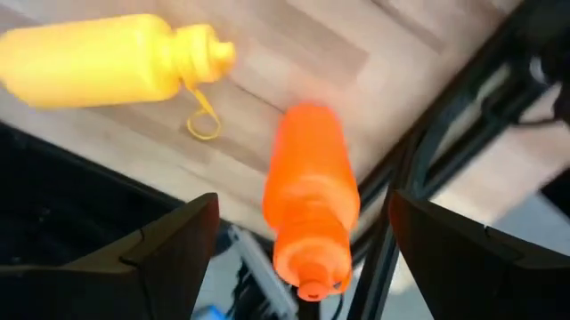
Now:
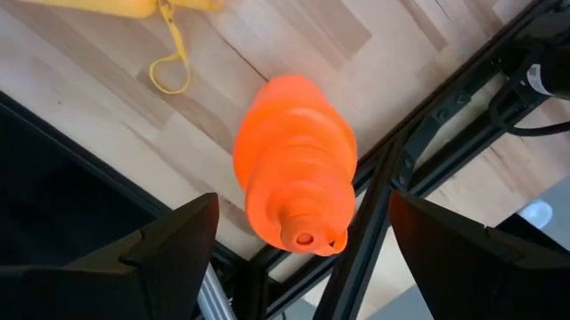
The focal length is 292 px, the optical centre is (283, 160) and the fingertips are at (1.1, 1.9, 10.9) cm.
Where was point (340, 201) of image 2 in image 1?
[340, 259]
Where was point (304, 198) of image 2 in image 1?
[314, 264]
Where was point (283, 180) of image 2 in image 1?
[298, 252]
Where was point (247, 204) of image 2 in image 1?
[275, 261]
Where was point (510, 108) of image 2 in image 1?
[516, 99]
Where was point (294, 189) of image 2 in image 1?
[307, 258]
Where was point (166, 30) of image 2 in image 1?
[192, 95]
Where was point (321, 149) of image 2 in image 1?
[326, 223]
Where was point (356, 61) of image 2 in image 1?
[360, 80]
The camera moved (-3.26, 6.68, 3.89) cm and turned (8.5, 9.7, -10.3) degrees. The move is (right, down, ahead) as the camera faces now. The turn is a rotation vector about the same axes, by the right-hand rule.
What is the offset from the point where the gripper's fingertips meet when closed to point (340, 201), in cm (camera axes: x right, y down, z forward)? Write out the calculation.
In image 1: (340, 259)
Lens distortion: small
With the camera's turn undone = (340, 259) rotated by (-8.5, -9.7, 10.3) degrees = (269, 313)
Parallax in y = 313 - 201 = 112 px
Pixels from centre = 313 - 160 = 153 px
Depth = (focal length * move down - pixels from centre * move ahead) / parallax = (292 * 6.68 - 153 * 3.89) / 112 = (1950.56 - 595.17) / 112 = 1355.39 / 112 = 12.1 cm
Right of the camera = (x - centre x) * depth / focal length = (340 - 283) * 12.1 / 292 = 2.4 cm
Down from the camera = (y - centre y) * depth / focal length = (201 - 160) * 12.1 / 292 = 1.7 cm
From the fingertips = (right, down, depth) - fingertips = (2.4, 1.7, 12.1) - (1.1, 1.9, 10.9) = (1.3, -0.2, 1.2) cm
Between the fingers? maybe
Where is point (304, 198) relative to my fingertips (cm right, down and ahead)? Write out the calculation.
In image 1: (314, 264)
Lens distortion: small
With the camera's turn undone = (314, 264) rotated by (-8.5, -9.7, 10.3) degrees = (240, 316)
Parallax in y = 316 - 198 = 118 px
Pixels from centre = 316 - 160 = 156 px
Depth = (focal length * move down - pixels from centre * move ahead) / parallax = (292 * 6.68 - 156 * 3.89) / 118 = (1950.56 - 606.84) / 118 = 1343.72 / 118 = 11.4 cm
Right of the camera = (x - centre x) * depth / focal length = (304 - 283) * 11.4 / 292 = 0.8 cm
Down from the camera = (y - centre y) * depth / focal length = (198 - 160) * 11.4 / 292 = 1.5 cm
From the fingertips = (right, down, depth) - fingertips = (0.8, 1.5, 11.4) - (1.1, 1.9, 10.9) = (-0.3, -0.4, 0.5) cm
Between the fingers? maybe
